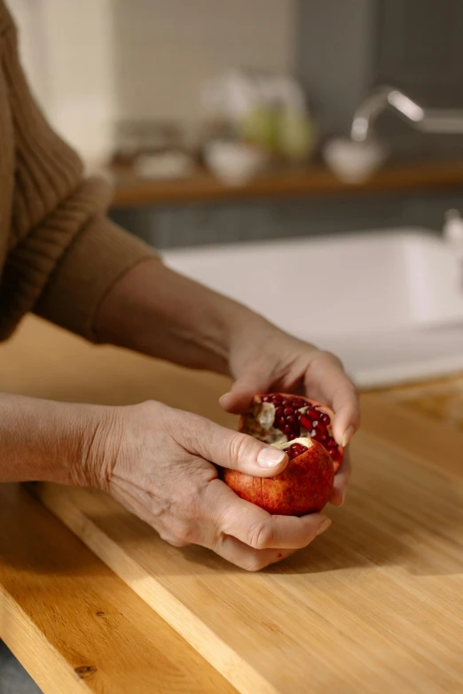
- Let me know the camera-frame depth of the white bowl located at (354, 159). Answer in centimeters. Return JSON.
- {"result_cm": 232.0}
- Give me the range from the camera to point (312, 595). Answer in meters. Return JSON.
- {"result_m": 0.700}
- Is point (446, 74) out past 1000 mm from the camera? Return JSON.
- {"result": true}
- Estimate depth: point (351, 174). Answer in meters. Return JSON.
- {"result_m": 2.362}
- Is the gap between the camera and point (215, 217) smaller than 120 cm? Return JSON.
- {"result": false}
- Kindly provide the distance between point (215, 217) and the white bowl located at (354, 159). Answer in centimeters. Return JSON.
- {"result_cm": 32.6}
